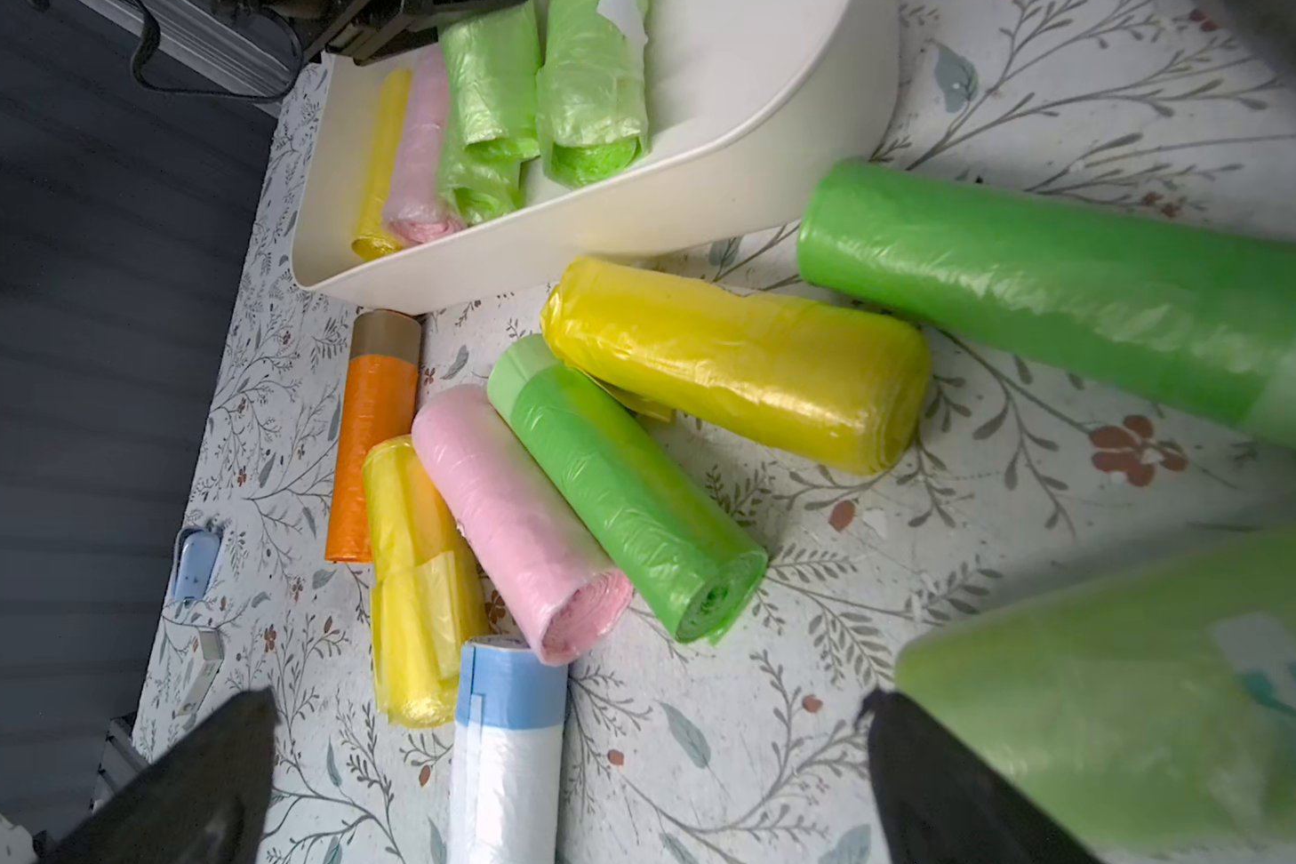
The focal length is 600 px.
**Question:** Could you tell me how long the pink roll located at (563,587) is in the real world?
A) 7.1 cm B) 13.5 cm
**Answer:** B) 13.5 cm

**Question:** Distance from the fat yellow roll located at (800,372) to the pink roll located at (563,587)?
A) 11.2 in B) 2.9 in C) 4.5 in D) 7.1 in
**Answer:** C) 4.5 in

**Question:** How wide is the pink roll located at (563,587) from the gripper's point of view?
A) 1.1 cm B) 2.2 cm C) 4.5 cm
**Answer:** C) 4.5 cm

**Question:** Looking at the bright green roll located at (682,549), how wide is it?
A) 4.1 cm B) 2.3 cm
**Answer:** A) 4.1 cm

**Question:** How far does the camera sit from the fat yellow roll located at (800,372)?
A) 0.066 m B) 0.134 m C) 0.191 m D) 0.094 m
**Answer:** C) 0.191 m

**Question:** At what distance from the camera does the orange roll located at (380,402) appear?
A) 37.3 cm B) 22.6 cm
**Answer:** A) 37.3 cm

